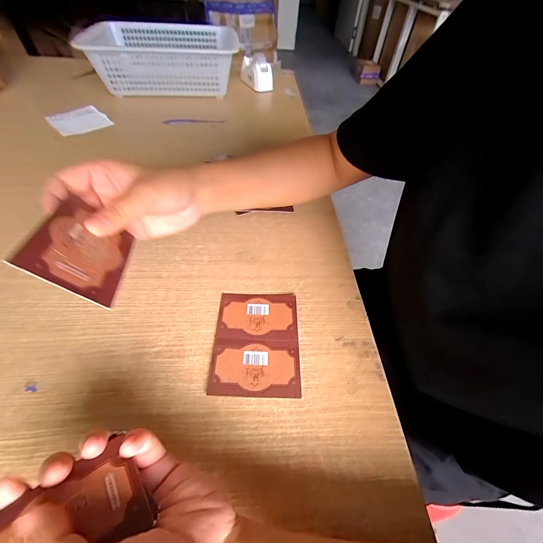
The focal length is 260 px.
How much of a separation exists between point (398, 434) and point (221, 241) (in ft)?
0.922

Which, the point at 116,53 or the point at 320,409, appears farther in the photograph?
the point at 116,53

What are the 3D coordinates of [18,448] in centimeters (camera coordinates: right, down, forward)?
(-19.1, 13.4, 19.9)

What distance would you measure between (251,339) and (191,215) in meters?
0.135

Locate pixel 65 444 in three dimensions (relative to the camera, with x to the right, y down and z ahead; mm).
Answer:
(-157, 133, 202)

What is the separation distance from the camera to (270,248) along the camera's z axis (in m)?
0.350

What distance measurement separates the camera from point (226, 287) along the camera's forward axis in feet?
1.004

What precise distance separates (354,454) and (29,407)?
26.7 cm

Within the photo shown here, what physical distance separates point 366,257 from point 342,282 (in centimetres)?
124.1

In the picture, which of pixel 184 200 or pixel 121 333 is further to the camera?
pixel 121 333

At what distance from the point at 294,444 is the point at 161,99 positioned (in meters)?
0.790

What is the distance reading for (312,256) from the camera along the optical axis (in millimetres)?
344

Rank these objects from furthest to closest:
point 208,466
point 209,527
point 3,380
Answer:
point 3,380, point 208,466, point 209,527

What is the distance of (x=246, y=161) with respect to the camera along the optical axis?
10.79 inches

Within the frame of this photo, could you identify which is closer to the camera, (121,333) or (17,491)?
(17,491)

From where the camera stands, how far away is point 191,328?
27.0 cm

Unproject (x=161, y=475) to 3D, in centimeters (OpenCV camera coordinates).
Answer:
(-6.9, 12.7, 16.4)

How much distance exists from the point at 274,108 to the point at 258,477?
88.0 cm

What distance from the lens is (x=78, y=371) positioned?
0.777 ft

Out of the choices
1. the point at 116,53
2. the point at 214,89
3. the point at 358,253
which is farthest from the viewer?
the point at 358,253

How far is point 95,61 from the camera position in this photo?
0.576 m

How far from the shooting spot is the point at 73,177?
0.200 meters

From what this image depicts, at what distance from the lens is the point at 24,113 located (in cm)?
54.8
